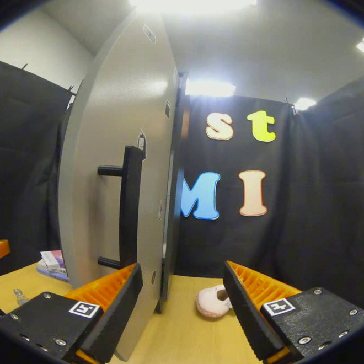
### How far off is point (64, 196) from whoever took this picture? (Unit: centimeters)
13

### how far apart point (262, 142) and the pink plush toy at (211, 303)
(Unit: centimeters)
102

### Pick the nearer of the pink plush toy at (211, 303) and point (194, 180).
pink plush toy at (211, 303)

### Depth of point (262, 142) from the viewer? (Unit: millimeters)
1013

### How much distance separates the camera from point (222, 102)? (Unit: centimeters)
110

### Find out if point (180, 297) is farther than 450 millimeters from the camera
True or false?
true

